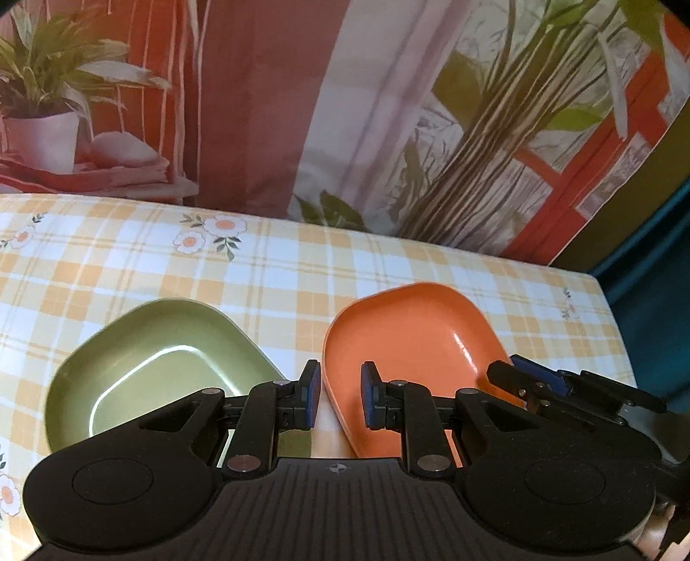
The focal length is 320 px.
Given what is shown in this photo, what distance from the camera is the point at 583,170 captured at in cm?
27.9

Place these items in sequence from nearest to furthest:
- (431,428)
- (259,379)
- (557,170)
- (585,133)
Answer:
1. (431,428)
2. (259,379)
3. (585,133)
4. (557,170)

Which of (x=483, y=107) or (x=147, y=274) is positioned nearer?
(x=147, y=274)

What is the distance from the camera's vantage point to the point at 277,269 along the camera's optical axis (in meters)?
0.253

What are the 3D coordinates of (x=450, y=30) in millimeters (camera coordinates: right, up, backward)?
(89, 209, -184)

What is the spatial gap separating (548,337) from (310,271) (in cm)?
26.6

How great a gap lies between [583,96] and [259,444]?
372 millimetres

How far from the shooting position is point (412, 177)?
0.322 m

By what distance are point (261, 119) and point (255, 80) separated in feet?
0.140

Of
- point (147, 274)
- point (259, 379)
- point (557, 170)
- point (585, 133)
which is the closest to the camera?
point (259, 379)

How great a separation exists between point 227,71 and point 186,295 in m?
0.193

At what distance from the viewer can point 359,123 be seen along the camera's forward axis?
272mm

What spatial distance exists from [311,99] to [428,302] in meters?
0.202

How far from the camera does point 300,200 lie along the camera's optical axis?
35.5 cm

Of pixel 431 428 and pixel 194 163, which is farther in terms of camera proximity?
pixel 194 163

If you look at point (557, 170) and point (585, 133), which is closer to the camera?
point (585, 133)

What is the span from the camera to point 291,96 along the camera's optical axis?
248mm

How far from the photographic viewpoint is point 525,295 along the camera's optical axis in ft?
1.066

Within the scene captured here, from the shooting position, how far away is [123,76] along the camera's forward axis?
0.649ft

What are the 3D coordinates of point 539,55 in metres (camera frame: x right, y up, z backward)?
(0.175, 0.207, -0.183)

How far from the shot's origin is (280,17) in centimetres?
18.0

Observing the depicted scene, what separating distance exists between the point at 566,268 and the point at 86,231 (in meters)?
0.658

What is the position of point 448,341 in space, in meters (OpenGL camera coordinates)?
(0.085, -0.039, -0.241)
